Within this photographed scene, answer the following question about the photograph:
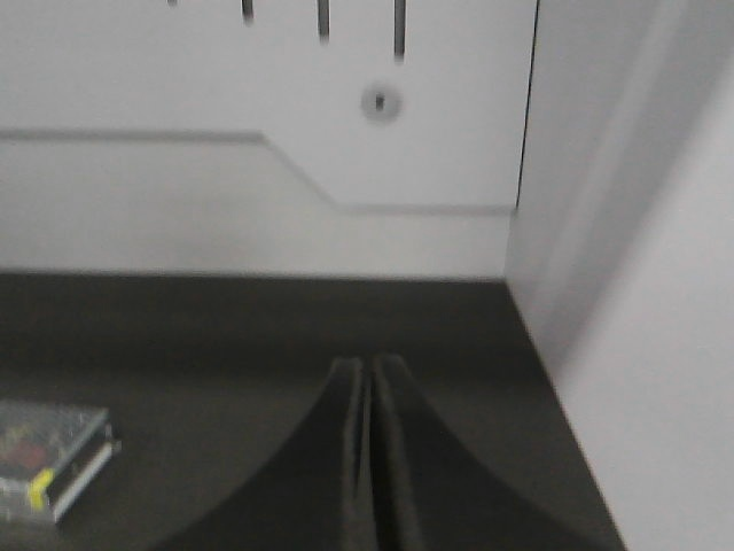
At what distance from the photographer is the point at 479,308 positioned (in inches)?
32.38

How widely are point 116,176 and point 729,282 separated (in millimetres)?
826

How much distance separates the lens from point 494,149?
0.809m

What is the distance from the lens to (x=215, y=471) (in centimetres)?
52.0

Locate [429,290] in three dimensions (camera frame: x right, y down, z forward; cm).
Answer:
(9.9, 5.2, 88.1)

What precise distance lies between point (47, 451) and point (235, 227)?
1.561ft

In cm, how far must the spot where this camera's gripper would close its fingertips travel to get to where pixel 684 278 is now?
31.9

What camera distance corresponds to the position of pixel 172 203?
35.23 inches

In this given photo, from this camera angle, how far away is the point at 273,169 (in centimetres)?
86.4

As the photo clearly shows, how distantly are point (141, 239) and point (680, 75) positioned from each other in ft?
2.615

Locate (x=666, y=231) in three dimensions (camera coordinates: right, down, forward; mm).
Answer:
(205, -18, 389)

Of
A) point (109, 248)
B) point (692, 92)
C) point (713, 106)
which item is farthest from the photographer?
point (109, 248)

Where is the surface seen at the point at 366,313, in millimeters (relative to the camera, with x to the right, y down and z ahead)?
(1, 81, 807)

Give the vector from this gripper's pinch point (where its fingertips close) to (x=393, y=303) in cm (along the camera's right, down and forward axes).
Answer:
(4.2, 3.9, 71.8)

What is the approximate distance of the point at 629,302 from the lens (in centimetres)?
44.3

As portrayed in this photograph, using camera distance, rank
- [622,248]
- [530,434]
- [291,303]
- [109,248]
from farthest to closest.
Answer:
[109,248]
[291,303]
[530,434]
[622,248]

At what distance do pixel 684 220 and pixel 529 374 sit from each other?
0.336 metres

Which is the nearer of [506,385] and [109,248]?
[506,385]

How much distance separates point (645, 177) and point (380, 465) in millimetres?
399

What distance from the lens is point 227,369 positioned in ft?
2.223

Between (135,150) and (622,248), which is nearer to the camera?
(622,248)

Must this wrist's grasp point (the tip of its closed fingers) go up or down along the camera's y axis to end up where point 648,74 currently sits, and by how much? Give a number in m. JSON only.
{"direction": "up", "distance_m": 0.167}

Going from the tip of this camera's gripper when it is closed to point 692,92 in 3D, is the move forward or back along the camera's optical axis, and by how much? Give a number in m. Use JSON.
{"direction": "forward", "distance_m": 0.243}

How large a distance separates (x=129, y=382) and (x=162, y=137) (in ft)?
1.243

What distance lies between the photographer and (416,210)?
2.895ft

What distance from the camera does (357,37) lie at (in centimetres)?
75.4

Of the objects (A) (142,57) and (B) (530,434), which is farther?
(A) (142,57)
